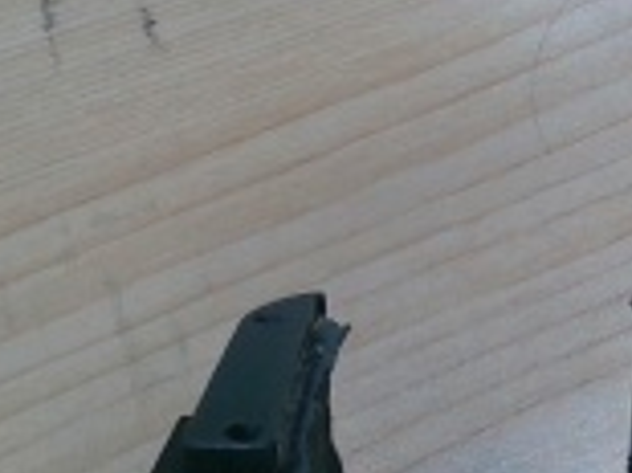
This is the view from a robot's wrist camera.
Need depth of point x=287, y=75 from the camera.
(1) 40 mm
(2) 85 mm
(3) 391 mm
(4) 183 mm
4
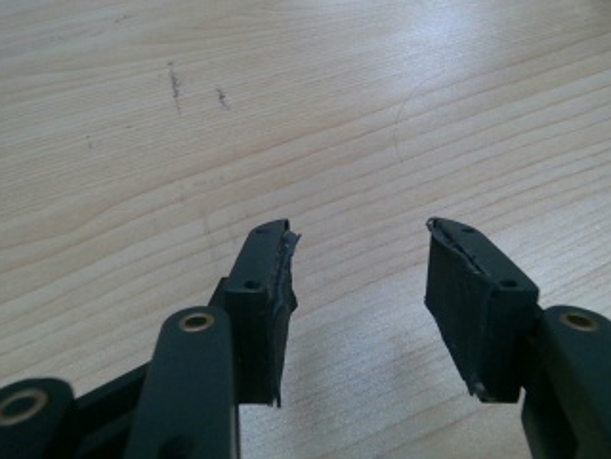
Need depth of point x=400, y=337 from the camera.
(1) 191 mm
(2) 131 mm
2
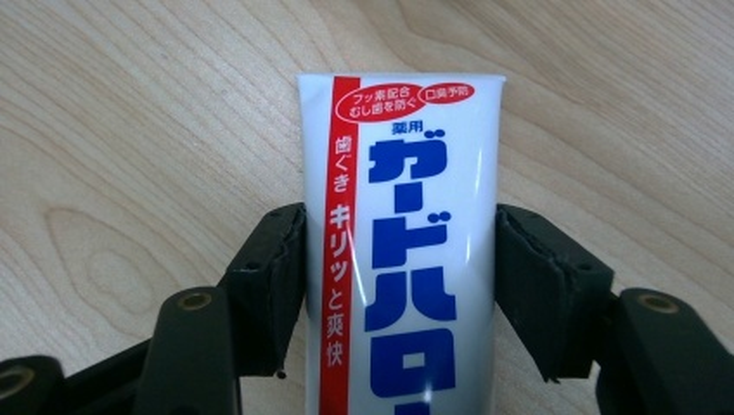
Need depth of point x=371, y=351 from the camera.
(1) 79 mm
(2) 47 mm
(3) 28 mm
1
